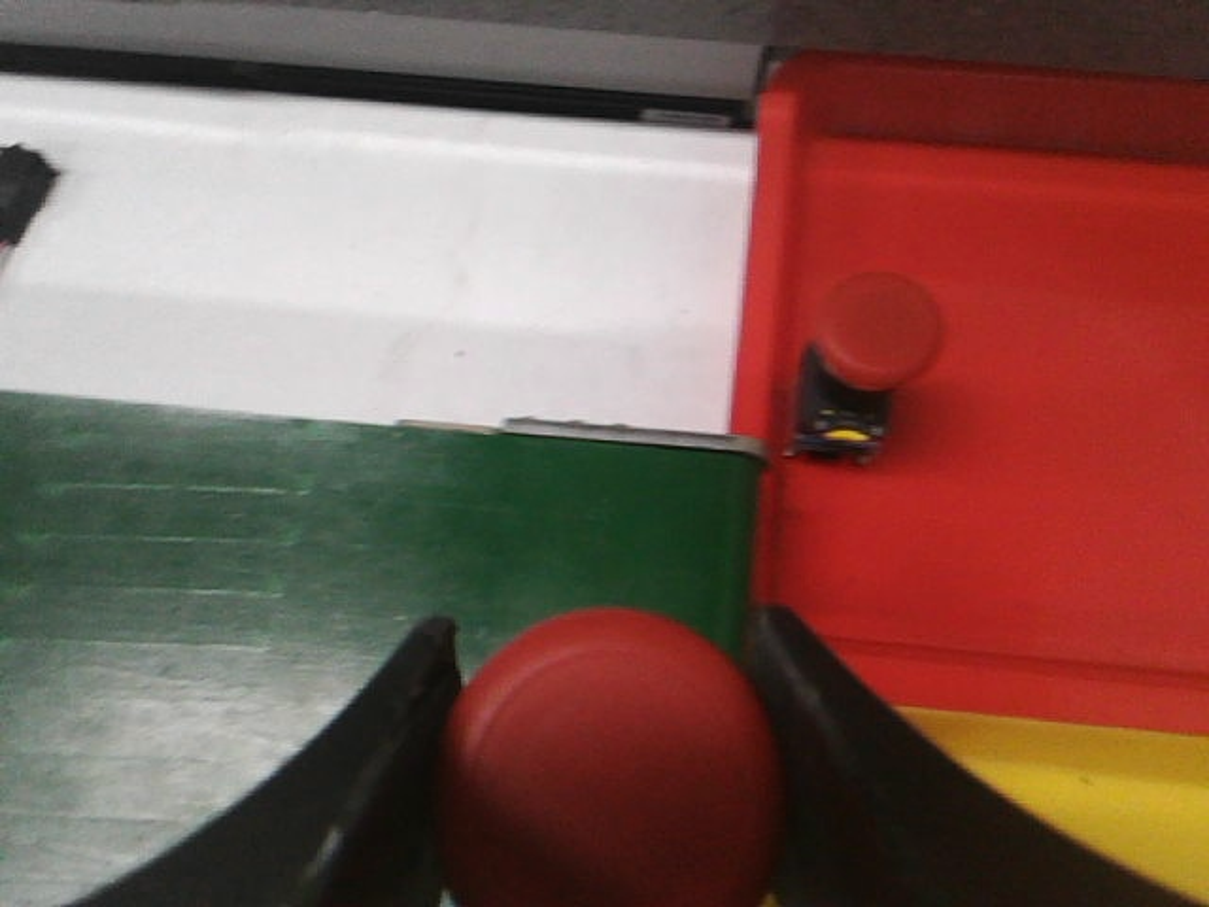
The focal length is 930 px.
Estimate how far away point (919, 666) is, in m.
0.28
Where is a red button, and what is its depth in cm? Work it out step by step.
Location: (879, 329)
Edge pixels: (821, 358), (931, 303)
Size in the image = √((931 - 821)² + (358 - 303)²) = 123 px
True size ≈ 3.7 cm
Depth = focal length × true size / size in the image = 930 × 3.7 / 123 = 28.0 cm
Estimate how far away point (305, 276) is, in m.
0.38
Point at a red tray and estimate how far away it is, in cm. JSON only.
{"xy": [1013, 565], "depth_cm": 32.5}
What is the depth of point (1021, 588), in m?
0.32
